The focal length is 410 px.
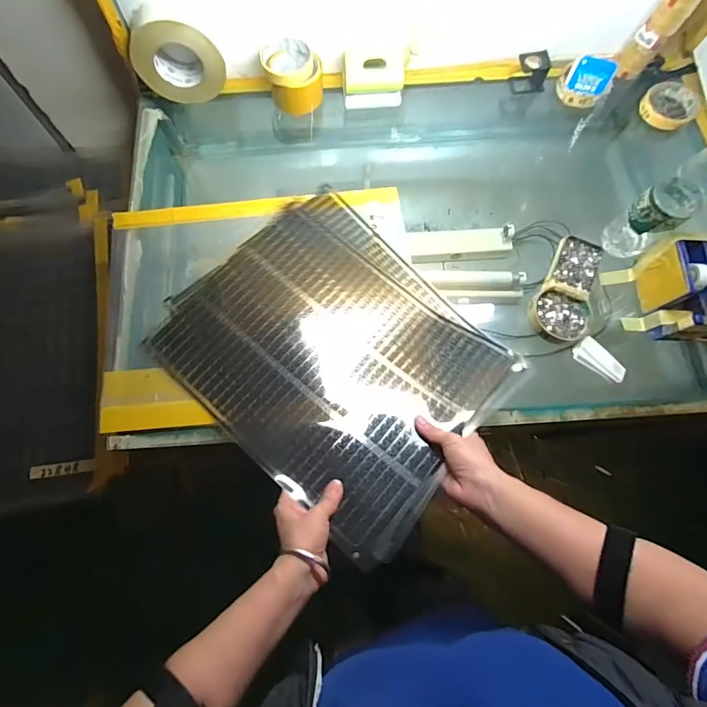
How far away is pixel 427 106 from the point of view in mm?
872

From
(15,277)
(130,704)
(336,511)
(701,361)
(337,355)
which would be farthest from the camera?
(15,277)

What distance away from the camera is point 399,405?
552 mm

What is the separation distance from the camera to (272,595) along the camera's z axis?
1.304 ft

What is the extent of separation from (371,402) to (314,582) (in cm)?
22.6

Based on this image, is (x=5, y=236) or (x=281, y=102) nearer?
(x=281, y=102)

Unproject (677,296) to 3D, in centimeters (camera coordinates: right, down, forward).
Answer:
(43.6, -7.9, 58.6)

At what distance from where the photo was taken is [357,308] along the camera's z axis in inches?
23.98

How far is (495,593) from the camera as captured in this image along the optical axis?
125.5 cm

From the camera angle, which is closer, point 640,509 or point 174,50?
point 174,50

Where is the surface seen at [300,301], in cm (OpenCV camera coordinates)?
(-8.3, -7.9, 60.8)

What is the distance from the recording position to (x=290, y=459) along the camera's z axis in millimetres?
522

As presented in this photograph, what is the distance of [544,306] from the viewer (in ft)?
2.039

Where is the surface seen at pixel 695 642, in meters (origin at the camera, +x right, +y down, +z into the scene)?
(0.252, 0.214, 0.330)

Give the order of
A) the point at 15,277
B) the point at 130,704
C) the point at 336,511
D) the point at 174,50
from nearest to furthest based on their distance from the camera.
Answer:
1. the point at 130,704
2. the point at 336,511
3. the point at 174,50
4. the point at 15,277

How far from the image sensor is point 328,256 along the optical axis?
0.631 meters

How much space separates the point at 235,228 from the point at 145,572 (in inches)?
26.14

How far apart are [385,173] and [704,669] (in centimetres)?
123.2

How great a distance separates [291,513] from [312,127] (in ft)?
2.349

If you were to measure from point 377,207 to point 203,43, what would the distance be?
1.219 ft

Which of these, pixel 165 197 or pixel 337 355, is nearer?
pixel 337 355

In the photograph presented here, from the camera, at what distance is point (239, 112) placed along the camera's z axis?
2.562ft

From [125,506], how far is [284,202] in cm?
60.9
